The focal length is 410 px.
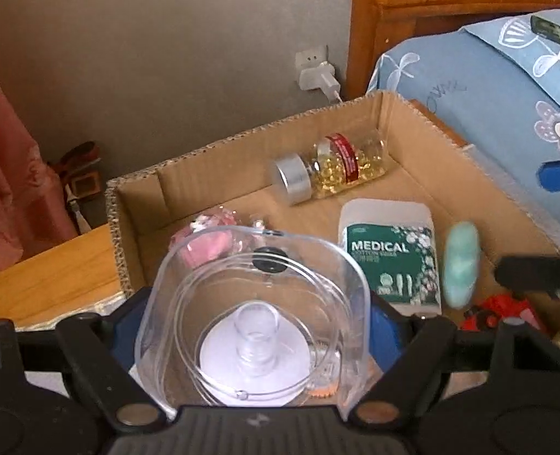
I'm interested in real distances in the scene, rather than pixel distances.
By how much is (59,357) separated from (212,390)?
0.06 m

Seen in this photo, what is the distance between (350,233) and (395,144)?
5.67 inches

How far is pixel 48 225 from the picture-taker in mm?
618

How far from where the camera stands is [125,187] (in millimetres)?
271

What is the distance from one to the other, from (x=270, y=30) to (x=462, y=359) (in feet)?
2.81

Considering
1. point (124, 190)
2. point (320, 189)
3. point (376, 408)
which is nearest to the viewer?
point (376, 408)

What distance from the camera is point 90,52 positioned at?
67.2 centimetres

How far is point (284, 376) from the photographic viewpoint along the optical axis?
135 millimetres

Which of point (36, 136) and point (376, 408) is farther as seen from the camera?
point (36, 136)

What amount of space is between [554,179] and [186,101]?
2.608 ft

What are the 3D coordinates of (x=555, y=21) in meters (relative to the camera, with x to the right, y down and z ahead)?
(0.602, -0.423, 0.640)

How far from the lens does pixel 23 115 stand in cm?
69.6

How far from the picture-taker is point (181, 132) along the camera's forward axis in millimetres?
911

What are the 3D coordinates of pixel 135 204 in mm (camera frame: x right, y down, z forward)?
(-105, -16, 284)

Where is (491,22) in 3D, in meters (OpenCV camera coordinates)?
(0.447, -0.414, 0.683)

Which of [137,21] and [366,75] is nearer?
[137,21]

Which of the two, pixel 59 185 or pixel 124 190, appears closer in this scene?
pixel 124 190

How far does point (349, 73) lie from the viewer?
2.817 feet

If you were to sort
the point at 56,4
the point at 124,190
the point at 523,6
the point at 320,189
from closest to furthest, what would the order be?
the point at 124,190 < the point at 320,189 < the point at 56,4 < the point at 523,6

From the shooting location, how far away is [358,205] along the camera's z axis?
0.27 meters

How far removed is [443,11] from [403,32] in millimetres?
99

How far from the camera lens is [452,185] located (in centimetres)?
30.5
